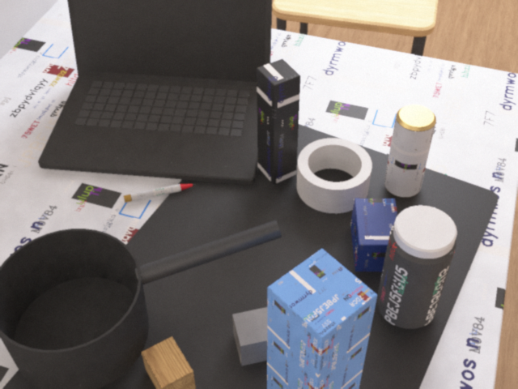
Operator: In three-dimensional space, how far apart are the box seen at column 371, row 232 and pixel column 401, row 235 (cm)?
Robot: 13.0 cm
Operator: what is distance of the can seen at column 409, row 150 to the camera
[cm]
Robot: 94.0 cm
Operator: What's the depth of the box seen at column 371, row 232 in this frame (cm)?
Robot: 89.4 cm
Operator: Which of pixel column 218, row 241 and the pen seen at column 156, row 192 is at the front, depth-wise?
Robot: pixel column 218, row 241
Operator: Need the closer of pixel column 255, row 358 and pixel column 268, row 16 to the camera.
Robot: pixel column 255, row 358
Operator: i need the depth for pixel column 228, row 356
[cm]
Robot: 83.7 cm
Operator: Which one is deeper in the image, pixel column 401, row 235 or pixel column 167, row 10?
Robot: pixel column 167, row 10
